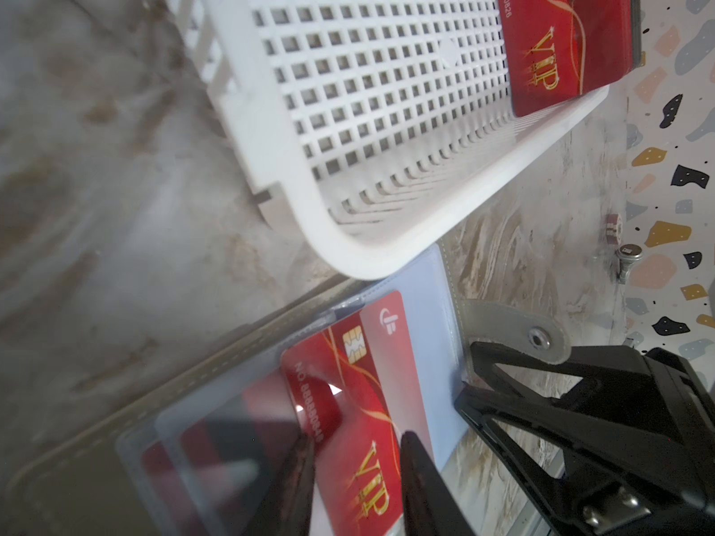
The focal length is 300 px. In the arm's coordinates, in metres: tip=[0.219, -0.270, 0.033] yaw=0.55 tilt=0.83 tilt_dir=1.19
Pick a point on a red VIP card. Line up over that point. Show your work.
Red VIP card: at (351, 374)
Spot straight below the gripper: (329, 431)
Offset right in the picture ~ 0.011 m
Offset up in the picture ~ 0.016 m
Picture right, in the arm's axes = (cos(yaw), sin(yaw)) = (cos(0.55), sin(0.55)) = (0.853, 0.523)
Picture up, in the arm's axes = (-sin(yaw), cos(yaw)) = (-0.523, 0.853)
Move = offset right * picture right + offset up * picture up = 0.011 * (0.853, 0.523) + 0.016 * (-0.523, 0.853) = (0.001, 0.019) m
Target = tip + move = (0.219, -0.270) + (0.001, 0.019) = (0.220, -0.251) m
Distance to move = sqrt(0.001**2 + 0.019**2) = 0.019 m
Lined up before the move (within 0.02 m)? 0.019 < 0.02, so yes
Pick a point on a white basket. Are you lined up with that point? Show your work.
White basket: at (360, 97)
Spot straight below the gripper: (329, 431)
Offset right in the picture ~ 0.015 m
Offset up in the picture ~ 0.115 m
Picture right, in the arm's axes = (cos(yaw), sin(yaw)) = (cos(0.55), sin(0.55)) = (0.853, 0.523)
Picture up, in the arm's axes = (-sin(yaw), cos(yaw)) = (-0.523, 0.853)
Move = offset right * picture right + offset up * picture up = 0.015 * (0.853, 0.523) + 0.115 * (-0.523, 0.853) = (-0.047, 0.106) m
Target = tip + move = (0.219, -0.270) + (-0.047, 0.106) = (0.172, -0.164) m
Distance to move = sqrt((-0.047)**2 + 0.106**2) = 0.116 m
Lined up (within 0.02 m)? 0.116 >= 0.02, so no
